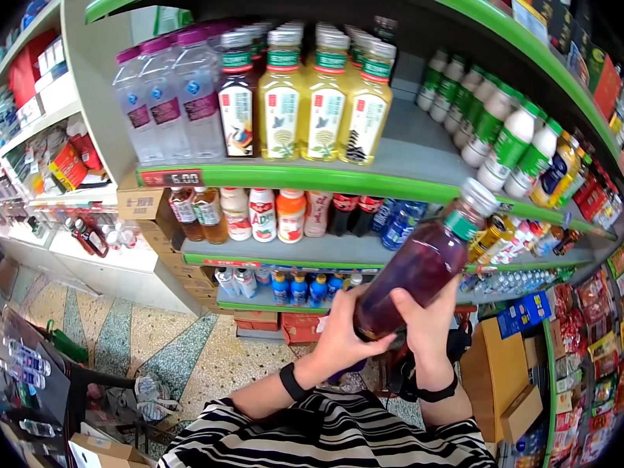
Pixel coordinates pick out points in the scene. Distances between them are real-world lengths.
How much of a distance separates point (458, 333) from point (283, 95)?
102.2 cm

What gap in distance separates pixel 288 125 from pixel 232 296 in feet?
2.37

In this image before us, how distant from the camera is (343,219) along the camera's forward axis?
2.023 feet

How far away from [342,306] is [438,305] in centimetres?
13.4

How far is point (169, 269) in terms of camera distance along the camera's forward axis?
919 millimetres

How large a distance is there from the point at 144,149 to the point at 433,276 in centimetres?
46.6

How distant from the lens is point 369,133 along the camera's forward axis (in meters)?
0.33

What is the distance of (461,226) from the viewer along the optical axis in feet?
0.67

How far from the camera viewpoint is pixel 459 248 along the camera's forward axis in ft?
0.72

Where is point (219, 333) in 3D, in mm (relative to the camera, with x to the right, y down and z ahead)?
(-549, 596, 1267)

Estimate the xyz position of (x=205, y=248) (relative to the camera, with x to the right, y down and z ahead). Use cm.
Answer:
(-29.4, 4.0, 62.0)

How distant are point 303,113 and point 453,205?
0.23 metres

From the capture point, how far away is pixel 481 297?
94.8 centimetres

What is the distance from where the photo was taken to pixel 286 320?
3.646 ft

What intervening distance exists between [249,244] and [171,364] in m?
1.08

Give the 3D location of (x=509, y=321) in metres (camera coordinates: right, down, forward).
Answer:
(1.173, 0.520, 0.991)

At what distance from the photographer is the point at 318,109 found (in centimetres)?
29.9

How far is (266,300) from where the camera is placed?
875 millimetres
